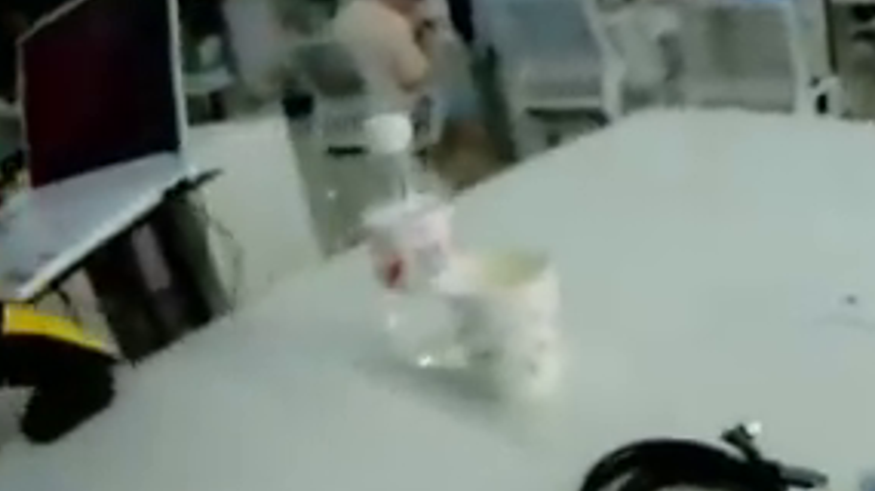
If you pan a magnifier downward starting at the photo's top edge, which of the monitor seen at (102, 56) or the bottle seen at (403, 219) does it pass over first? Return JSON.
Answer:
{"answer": "the monitor"}
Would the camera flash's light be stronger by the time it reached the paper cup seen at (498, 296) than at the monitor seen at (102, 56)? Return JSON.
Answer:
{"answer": "yes"}
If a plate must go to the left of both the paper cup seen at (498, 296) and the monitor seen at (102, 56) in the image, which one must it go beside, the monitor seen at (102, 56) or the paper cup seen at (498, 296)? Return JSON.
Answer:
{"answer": "the monitor"}
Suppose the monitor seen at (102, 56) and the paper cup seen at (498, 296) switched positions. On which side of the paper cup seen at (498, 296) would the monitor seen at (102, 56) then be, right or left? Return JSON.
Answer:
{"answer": "right"}
